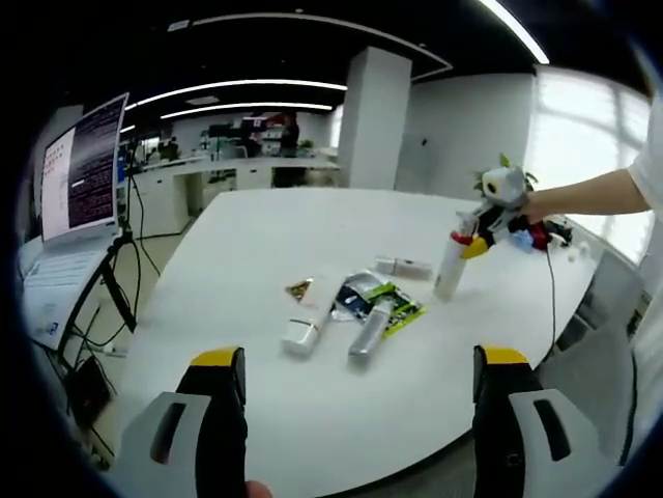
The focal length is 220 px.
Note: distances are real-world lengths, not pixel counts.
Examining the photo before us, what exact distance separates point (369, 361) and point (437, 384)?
96 mm

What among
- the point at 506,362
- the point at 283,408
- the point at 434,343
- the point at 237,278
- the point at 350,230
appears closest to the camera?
the point at 506,362

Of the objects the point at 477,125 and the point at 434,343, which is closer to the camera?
the point at 434,343

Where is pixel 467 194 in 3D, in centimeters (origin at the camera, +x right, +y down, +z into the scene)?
(146.4, -78.4, 247.1)

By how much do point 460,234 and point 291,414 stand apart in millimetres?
361

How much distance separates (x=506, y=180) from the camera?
11.56 inches

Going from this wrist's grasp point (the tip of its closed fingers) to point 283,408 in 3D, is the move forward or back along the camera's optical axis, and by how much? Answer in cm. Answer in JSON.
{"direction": "forward", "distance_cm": 6.2}

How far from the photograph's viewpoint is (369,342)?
10.07 inches

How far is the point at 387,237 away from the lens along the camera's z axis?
0.64m

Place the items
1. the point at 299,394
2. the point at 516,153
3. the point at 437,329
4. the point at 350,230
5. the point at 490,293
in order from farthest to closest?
the point at 516,153 → the point at 350,230 → the point at 490,293 → the point at 437,329 → the point at 299,394

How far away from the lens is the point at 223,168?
1.93 metres

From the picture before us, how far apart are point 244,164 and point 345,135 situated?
144.5cm

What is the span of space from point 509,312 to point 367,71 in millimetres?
2964

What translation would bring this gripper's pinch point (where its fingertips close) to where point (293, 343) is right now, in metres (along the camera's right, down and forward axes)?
(-0.071, 0.058, 0.125)

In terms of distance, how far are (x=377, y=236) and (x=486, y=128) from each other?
8.401 feet

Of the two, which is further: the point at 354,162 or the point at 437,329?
the point at 354,162

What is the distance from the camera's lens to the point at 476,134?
215.3 centimetres

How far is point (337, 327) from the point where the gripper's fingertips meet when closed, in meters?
0.20

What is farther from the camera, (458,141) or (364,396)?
(458,141)

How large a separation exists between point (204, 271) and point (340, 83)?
5.09 m

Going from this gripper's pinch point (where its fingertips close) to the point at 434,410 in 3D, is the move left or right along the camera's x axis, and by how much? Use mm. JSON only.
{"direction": "right", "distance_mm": 98}

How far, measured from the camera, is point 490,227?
33.0 centimetres

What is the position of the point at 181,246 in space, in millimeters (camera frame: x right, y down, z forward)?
(-448, -24, 443)

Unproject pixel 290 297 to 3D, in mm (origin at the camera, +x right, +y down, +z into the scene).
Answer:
(-106, 70, 355)

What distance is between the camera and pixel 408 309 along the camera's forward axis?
358mm

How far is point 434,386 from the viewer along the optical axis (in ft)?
0.75

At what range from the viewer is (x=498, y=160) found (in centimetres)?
196.8
